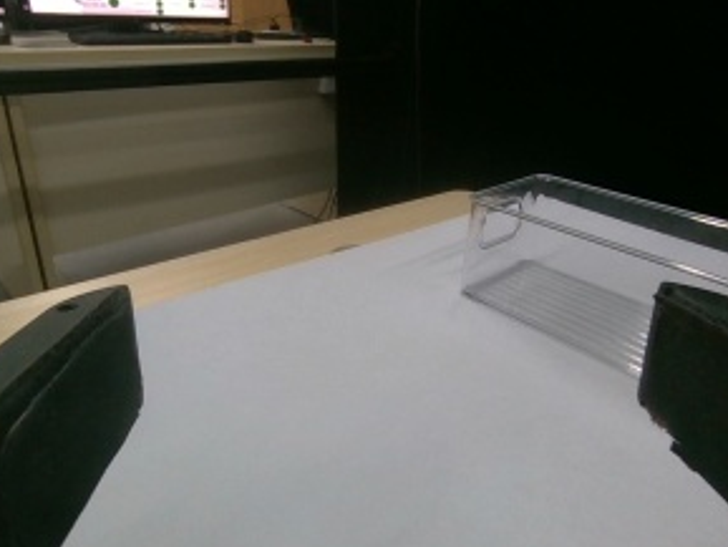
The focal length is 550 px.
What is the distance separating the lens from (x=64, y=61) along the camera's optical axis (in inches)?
38.92

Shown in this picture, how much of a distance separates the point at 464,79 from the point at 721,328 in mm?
1103

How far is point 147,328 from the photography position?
12.99 inches

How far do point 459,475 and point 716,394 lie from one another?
181 mm

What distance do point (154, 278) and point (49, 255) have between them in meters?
1.137

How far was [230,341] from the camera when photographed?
325mm

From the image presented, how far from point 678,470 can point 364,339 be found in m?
0.173

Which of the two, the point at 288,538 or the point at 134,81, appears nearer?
the point at 288,538

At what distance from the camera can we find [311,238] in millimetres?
528

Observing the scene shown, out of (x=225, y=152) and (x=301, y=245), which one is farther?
(x=225, y=152)

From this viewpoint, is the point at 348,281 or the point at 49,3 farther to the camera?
the point at 49,3

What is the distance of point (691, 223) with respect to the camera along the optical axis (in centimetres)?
36.1

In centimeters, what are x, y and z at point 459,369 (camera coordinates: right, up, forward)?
(5.4, -5.5, 31.7)

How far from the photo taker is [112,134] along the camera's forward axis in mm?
1366

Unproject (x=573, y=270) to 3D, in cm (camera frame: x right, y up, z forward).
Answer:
(12.6, 0.1, 33.6)

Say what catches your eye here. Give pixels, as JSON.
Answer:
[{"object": "clear plastic bin", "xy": [570, 303]}]

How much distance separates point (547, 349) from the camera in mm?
343

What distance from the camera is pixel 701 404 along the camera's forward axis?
0.276ft
